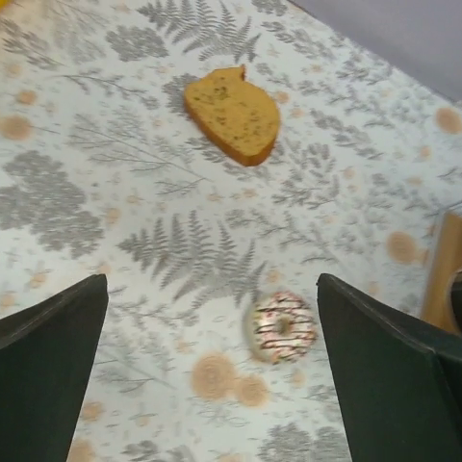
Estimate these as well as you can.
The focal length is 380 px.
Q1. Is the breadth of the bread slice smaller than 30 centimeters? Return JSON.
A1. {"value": true}

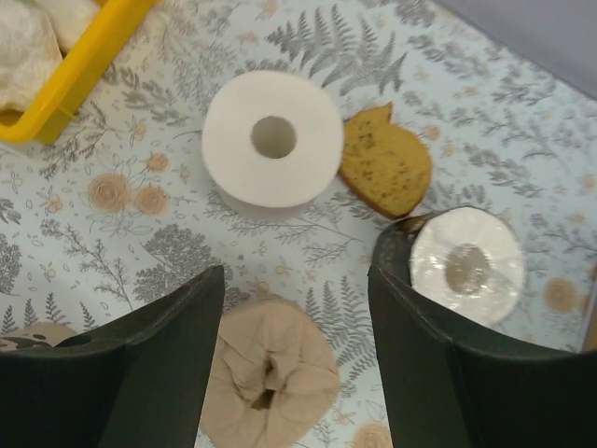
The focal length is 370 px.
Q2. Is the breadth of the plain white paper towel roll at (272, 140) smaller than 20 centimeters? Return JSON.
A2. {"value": true}

